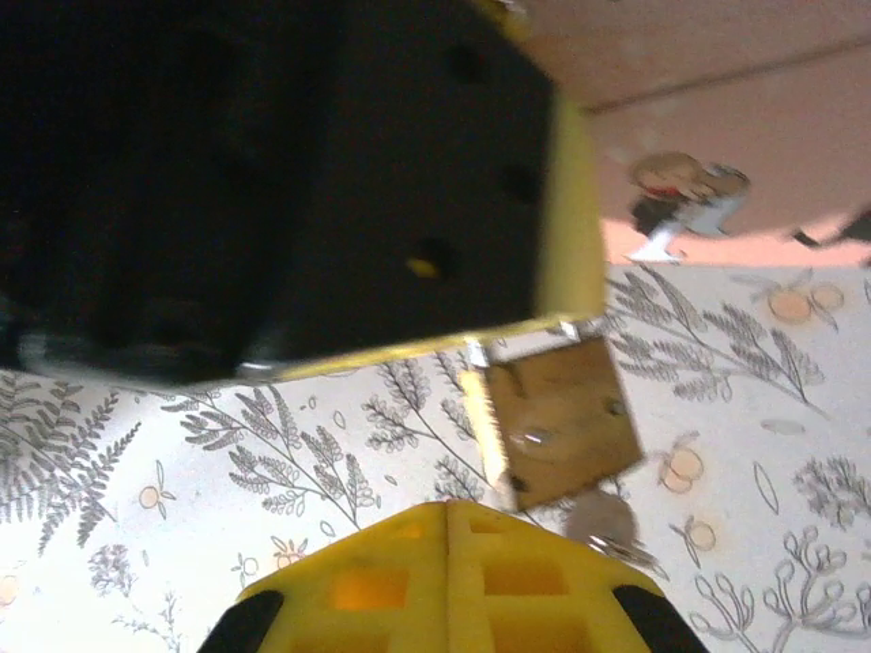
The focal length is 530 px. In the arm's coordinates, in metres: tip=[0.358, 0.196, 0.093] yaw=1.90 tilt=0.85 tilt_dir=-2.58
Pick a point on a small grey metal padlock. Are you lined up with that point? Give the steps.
Small grey metal padlock: pixel (600, 518)
Spot straight below the gripper: (507, 533)
Offset right in the picture ≈ 0.027 m
Offset up in the picture ≈ 0.001 m
Picture right, in the arm's axes = (cos(yaw), sin(yaw)) = (cos(1.90), sin(1.90)) = (-0.323, 0.946)
Picture up, in the arm's axes = (-sin(yaw), cos(yaw)) = (-0.946, -0.323)
Move = offset right × picture right + offset up × picture up = 0.027 × (-0.323, 0.946) + 0.001 × (-0.946, -0.323) = (-0.010, 0.025) m
Goal = tip + move = (0.358, 0.196) + (-0.010, 0.025) = (0.348, 0.221) m
Distance to move = √((-0.010)² + 0.025²) = 0.027 m
Lined up (within 0.02 m)? 0.027 ≥ 0.02, so no
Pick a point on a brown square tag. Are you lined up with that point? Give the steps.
Brown square tag: pixel (565, 422)
Spot straight below the gripper: (507, 533)
Offset right in the picture ≈ 0.023 m
Offset up in the picture ≈ 0.017 m
Picture right, in the arm's axes = (cos(yaw), sin(yaw)) = (cos(1.90), sin(1.90)) = (-0.323, 0.946)
Picture up, in the arm's axes = (-sin(yaw), cos(yaw)) = (-0.946, -0.323)
Move = offset right × picture right + offset up × picture up = 0.023 × (-0.323, 0.946) + 0.017 × (-0.946, -0.323) = (-0.024, 0.016) m
Goal = tip + move = (0.358, 0.196) + (-0.024, 0.016) = (0.334, 0.212) m
Distance to move = √((-0.024)² + 0.016²) = 0.029 m
Lined up (within 0.02 m)? 0.029 ≥ 0.02, so no
